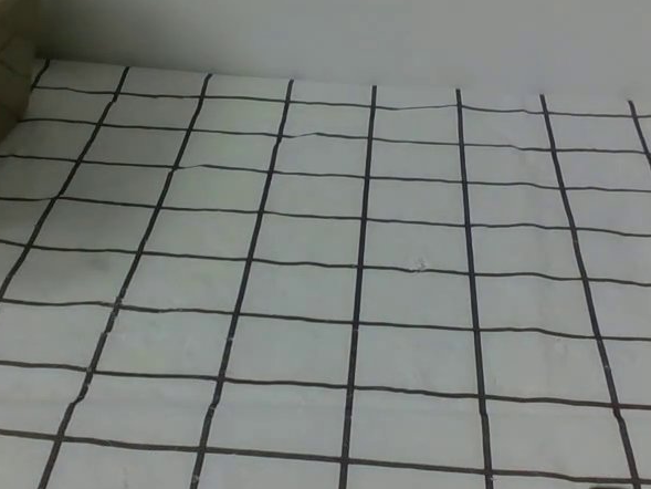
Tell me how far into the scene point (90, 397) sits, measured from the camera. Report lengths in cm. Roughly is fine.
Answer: 36 cm.
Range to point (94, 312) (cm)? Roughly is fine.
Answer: 40 cm.
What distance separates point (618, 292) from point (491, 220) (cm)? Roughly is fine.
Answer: 7 cm.
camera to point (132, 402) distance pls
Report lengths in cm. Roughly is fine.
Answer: 35 cm.
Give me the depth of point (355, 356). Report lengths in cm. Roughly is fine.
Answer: 38 cm.
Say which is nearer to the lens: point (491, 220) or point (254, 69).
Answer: Point (491, 220).
